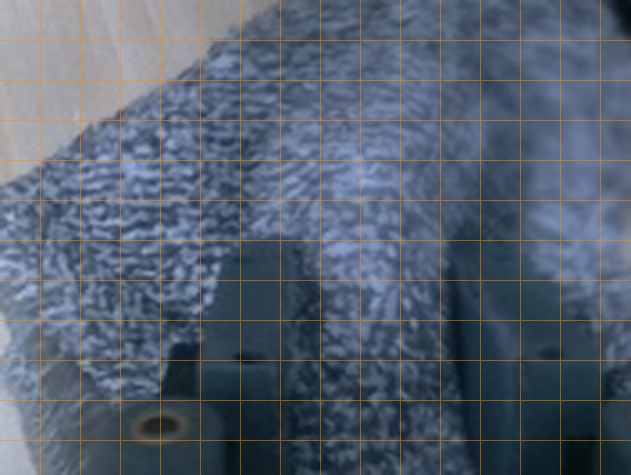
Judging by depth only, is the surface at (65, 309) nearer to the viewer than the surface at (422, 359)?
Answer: No.
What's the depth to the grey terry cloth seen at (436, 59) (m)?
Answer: The picture puts the grey terry cloth seen at (436, 59) at a depth of 0.098 m.
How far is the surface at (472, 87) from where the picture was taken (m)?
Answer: The depth of the surface at (472, 87) is 0.097 m.
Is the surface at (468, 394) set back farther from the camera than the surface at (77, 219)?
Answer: No.
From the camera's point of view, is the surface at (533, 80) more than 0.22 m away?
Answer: No.
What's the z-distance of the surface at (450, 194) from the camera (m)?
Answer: The picture puts the surface at (450, 194) at a depth of 0.096 m.
